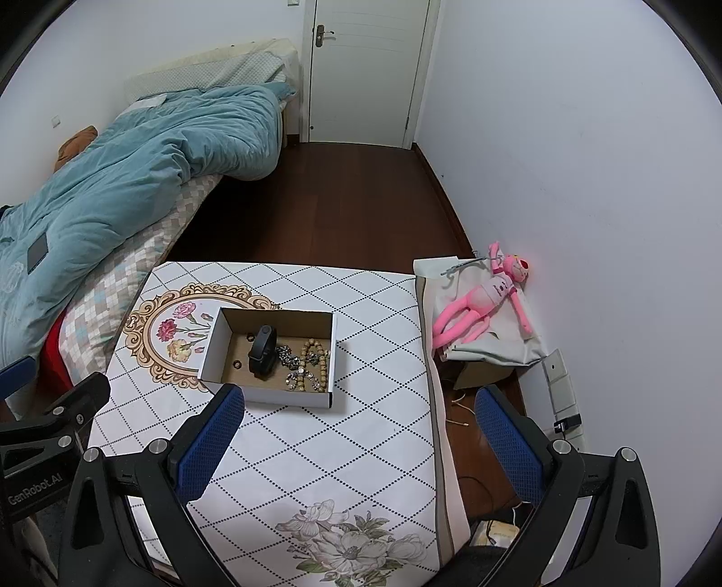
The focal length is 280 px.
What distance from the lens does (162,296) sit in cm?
45.4

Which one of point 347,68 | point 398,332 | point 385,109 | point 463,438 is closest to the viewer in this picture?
point 398,332

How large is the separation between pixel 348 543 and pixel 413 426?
0.193 meters

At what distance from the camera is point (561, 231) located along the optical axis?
1.992ft

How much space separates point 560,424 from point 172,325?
0.869 meters

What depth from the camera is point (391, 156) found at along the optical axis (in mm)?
1917

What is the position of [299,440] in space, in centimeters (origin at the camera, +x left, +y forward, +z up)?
(8.0, 34.4, -18.1)

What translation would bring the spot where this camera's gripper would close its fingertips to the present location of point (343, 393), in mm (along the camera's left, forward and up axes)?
(24, 262, -89)

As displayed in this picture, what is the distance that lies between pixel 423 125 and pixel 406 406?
82.81 inches

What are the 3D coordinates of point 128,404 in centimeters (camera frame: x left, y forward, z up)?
(38.0, 32.1, -16.0)

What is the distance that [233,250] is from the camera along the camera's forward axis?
3.807 feet

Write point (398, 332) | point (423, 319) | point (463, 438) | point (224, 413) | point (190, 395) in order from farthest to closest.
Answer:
point (463, 438)
point (423, 319)
point (398, 332)
point (190, 395)
point (224, 413)

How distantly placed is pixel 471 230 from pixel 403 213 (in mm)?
405

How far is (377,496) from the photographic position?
305 millimetres

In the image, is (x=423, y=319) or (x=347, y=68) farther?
(x=347, y=68)

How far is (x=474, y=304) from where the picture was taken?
820mm

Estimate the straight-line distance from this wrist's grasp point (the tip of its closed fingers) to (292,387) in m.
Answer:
0.284

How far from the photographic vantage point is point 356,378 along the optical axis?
408 mm

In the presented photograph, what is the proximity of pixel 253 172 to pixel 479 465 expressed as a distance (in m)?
1.380

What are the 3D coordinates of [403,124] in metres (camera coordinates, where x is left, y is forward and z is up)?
(-0.358, 1.861, 1.458)

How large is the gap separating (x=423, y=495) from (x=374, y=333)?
26.5 cm

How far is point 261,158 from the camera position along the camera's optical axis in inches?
40.28

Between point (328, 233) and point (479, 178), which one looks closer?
point (479, 178)

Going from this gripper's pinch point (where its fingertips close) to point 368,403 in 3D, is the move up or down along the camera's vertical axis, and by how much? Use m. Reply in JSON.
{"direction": "down", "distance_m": 0.102}

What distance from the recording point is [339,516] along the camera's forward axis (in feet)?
0.933

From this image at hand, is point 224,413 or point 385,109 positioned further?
point 385,109

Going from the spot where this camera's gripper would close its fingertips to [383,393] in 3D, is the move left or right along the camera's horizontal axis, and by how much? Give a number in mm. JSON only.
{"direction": "right", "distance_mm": 35}
